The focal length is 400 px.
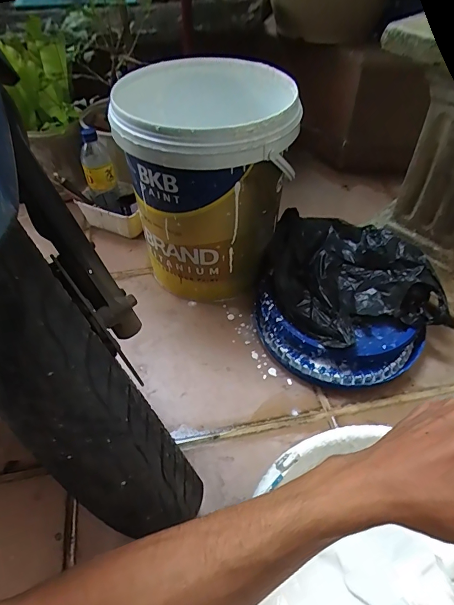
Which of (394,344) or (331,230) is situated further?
(331,230)

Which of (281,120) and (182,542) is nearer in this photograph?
(182,542)

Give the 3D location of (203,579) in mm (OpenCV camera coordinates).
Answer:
(-14, 167, 244)

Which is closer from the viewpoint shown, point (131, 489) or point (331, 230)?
point (131, 489)

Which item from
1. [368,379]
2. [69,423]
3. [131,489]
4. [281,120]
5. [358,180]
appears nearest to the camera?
[69,423]

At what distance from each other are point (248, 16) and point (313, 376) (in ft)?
2.808

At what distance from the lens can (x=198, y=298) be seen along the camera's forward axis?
81.5 centimetres

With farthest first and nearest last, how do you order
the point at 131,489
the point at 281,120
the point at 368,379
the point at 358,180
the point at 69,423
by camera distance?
the point at 358,180 > the point at 368,379 > the point at 281,120 > the point at 131,489 > the point at 69,423

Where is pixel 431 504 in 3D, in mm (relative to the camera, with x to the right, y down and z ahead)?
(116, 115, 230)

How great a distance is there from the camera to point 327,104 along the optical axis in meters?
1.068

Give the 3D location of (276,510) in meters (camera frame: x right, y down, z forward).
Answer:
(0.031, 0.130, 0.254)

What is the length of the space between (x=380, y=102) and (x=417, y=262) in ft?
1.723

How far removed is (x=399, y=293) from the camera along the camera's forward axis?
0.718m

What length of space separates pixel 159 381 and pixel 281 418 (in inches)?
8.57

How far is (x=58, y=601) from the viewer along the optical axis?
9.81 inches

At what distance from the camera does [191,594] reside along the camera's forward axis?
243 mm

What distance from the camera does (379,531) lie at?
0.455 meters

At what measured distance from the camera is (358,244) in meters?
0.798

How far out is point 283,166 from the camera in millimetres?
652

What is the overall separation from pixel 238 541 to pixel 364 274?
604mm

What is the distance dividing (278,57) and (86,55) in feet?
1.593

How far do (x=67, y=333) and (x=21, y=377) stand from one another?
37 mm

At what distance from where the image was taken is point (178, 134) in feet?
1.833
